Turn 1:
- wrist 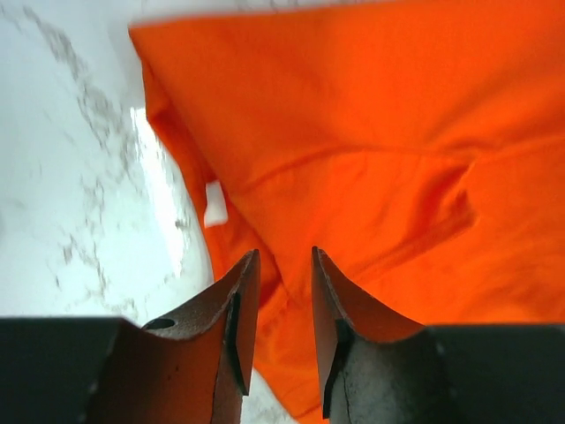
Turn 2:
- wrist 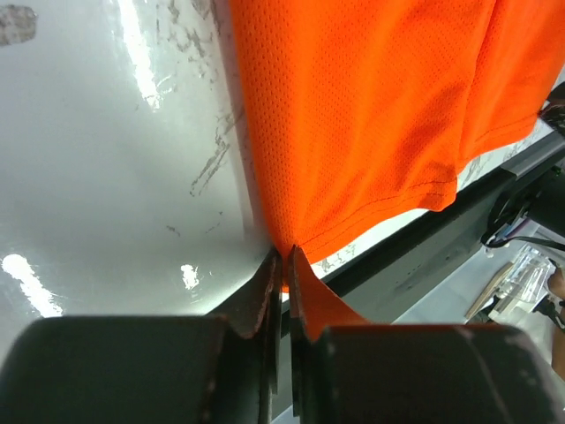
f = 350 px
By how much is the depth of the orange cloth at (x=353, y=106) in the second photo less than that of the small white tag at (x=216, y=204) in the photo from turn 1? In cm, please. 10.5 cm.
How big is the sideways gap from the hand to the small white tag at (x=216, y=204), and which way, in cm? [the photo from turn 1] Left 4.4 cm.
